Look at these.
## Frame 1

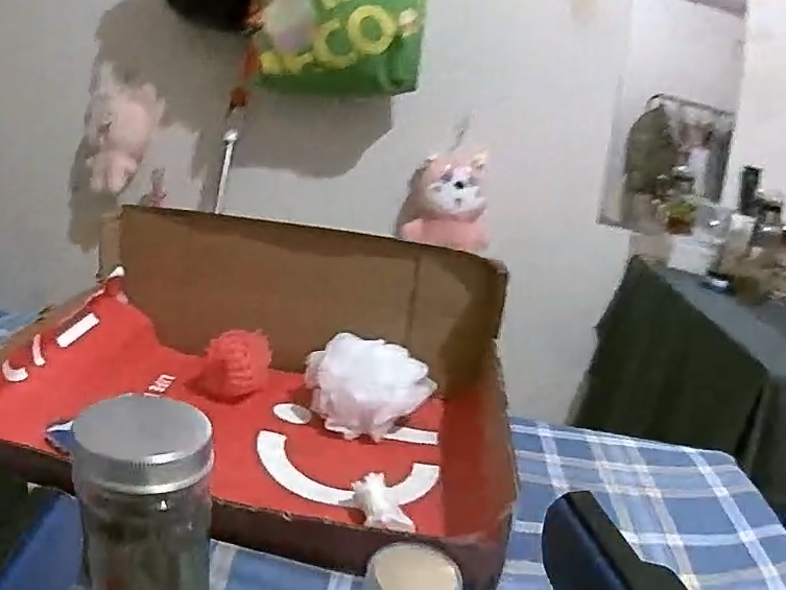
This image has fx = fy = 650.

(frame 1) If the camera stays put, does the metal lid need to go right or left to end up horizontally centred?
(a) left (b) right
b
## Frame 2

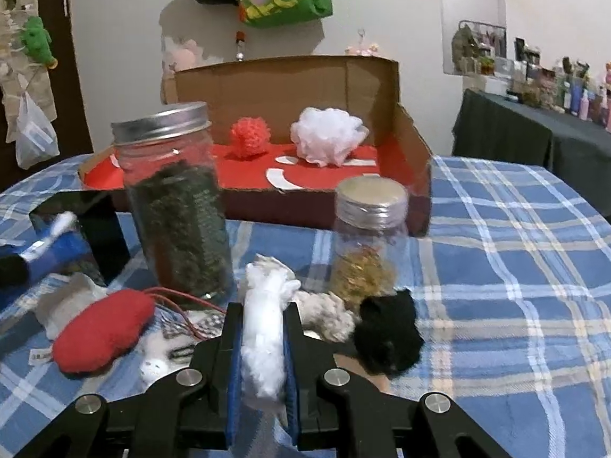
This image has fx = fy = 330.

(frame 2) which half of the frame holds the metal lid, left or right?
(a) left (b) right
a
